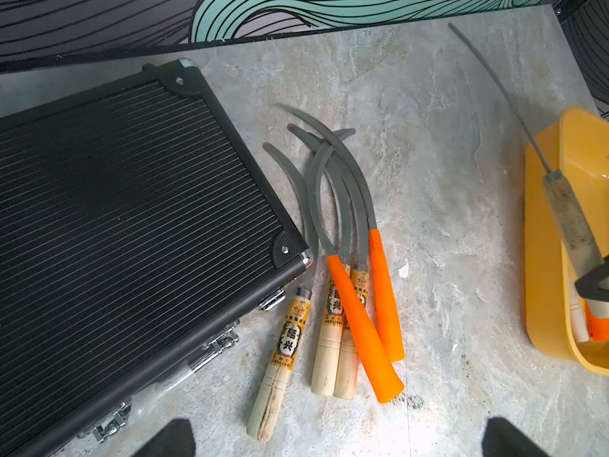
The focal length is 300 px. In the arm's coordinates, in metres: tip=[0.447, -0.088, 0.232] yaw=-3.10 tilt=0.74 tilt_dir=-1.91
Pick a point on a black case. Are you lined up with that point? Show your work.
Black case: at (107, 230)
Going straight down, the gripper lands at: (265, 357)
Gap right in the picture ≈ -0.125 m
Gap up in the picture ≈ 0.094 m
Picture right, in the arm's axes = (cos(yaw), sin(yaw)) = (cos(-3.10), sin(-3.10)) = (-0.999, -0.042)
Picture up, in the arm's axes = (-sin(yaw), cos(yaw)) = (0.042, -0.999)
Move = gap right · picture right + gap up · picture up = -0.125 · (-0.999, -0.042) + 0.094 · (0.042, -0.999) = (0.129, -0.089) m
Goal = tip + move = (0.447, -0.088) + (0.129, -0.089) = (0.576, -0.177) m
Length of the move = √(0.129² + (-0.089)²) = 0.157 m
Lined up (within 0.02 m)? 0.157 ≥ 0.02, so no
